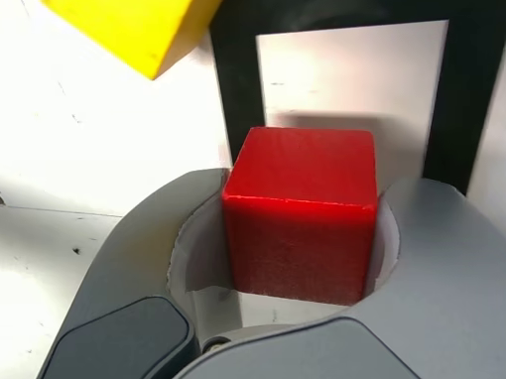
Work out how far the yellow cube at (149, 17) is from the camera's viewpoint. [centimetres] The camera is 10.6cm from the yellow cube at (149, 17).
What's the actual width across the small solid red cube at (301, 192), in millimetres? I'd estimate 39mm.
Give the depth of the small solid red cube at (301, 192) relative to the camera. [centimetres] Roughly 10.1cm from the viewpoint.
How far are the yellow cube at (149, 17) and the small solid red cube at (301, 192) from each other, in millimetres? Estimated: 63mm.
